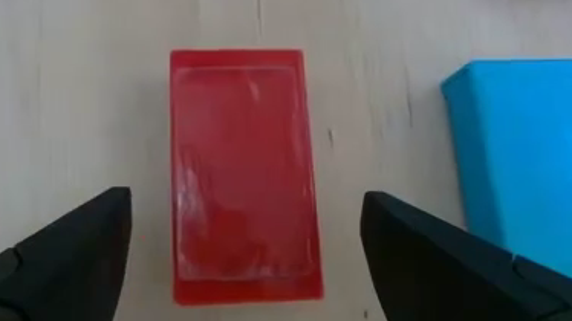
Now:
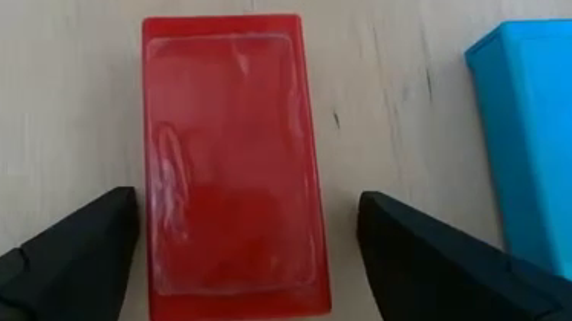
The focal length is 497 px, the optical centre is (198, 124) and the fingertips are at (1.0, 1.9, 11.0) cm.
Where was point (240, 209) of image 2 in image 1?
[251, 211]
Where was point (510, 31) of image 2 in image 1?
[476, 69]
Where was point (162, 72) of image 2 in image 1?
[187, 96]
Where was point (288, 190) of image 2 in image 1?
[290, 196]
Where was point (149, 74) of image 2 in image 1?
[175, 97]
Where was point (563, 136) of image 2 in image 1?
[519, 158]
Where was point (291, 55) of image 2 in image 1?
[294, 85]
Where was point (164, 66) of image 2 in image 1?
[189, 91]
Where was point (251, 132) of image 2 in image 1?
[260, 148]
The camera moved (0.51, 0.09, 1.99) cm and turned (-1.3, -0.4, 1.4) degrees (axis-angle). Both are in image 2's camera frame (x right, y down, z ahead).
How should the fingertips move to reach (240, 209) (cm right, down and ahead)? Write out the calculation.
Match in image 1: (251, 211)
Lens distortion: small
Corrected for the turn = (251, 211) rotated by (1.3, 0.4, -1.4) degrees = (256, 198)
Parallax in x = 256 - 240 = 16 px
Pixels from centre = 256 - 198 = 58 px
Depth = (focal length * move right - pixels from centre * move ahead) / parallax = (497 * 0.51 - 58 * 1.99) / 16 = (253.47 - 115.42) / 16 = 138.05 / 16 = 8.6 cm
Right of the camera = (x - centre x) * depth / focal length = (240 - 198) * 8.6 / 497 = 0.7 cm
Down from the camera = (y - centre y) * depth / focal length = (209 - 124) * 8.6 / 497 = 1.5 cm
Offset = (right, down, depth) - fingertips = (0.7, 1.5, 8.6) - (1.0, 1.9, 11.0) = (-0.3, -0.4, -2.4) cm
Between the fingers? maybe
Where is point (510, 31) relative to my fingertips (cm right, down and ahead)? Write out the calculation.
Match in image 1: (476, 69)
Lens distortion: small
Corrected for the turn = (476, 69) rotated by (1.3, 0.4, -1.4) degrees = (480, 50)
Parallax in x = 480 - 510 = -30 px
Pixels from centre = 480 - 198 = 282 px
Depth = (focal length * move right - pixels from centre * move ahead) / parallax = (497 * 0.51 - 282 * 1.99) / (-30) = (253.47 - 561.18) / (-30) = -307.71 / (-30) = 10.3 cm
Right of the camera = (x - centre x) * depth / focal length = (510 - 198) * 10.3 / 497 = 6.5 cm
Down from the camera = (y - centre y) * depth / focal length = (31 - 124) * 10.3 / 497 = -1.9 cm
Offset = (right, down, depth) - fingertips = (6.5, -1.9, 10.3) - (1.0, 1.9, 11.0) = (5.5, -3.8, -0.7) cm
Between the fingers? no
